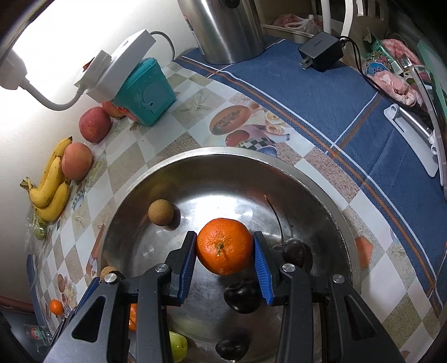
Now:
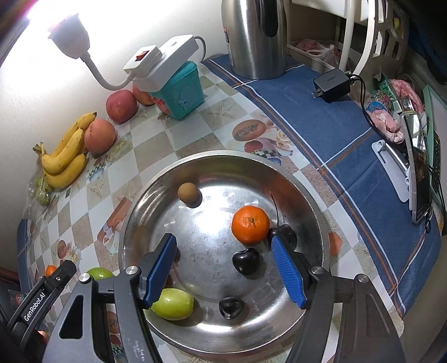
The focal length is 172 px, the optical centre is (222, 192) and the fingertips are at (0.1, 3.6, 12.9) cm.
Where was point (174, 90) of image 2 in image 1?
[134, 93]
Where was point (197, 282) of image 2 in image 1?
[189, 320]
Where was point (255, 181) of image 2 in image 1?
[243, 183]
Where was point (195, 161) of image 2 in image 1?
[161, 171]
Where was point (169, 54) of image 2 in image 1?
[119, 55]
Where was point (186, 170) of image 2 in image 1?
[154, 184]
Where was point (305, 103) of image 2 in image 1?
[294, 76]
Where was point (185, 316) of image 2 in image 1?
[178, 360]
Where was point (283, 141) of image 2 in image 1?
[275, 124]
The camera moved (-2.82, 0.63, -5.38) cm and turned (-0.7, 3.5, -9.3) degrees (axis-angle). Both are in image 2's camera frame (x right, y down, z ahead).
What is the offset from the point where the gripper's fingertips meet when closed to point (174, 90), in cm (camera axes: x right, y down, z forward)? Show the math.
Same point in image 1: (134, 93)
Lens distortion: too large to triangulate
Depth: about 21.7 cm
Right of the camera: about -7.1 cm
Down from the camera: about -15.1 cm
Offset = (right, down, depth) - fingertips = (-7.1, -15.1, 21.7) - (0.1, 3.6, 12.9) = (-7.2, -18.7, 8.8) cm
Is that point where the fingertips would close? no
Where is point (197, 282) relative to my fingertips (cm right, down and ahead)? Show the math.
Same point in image 1: (189, 320)
Lens distortion: too large to triangulate
Depth: about 17.6 cm
Right of the camera: about -2.9 cm
Down from the camera: about 10.4 cm
Offset = (right, down, depth) - fingertips = (-2.9, 10.4, 17.6) - (0.1, 3.6, 12.9) = (-3.0, 6.8, 4.7) cm
Is that point where the fingertips would close? no
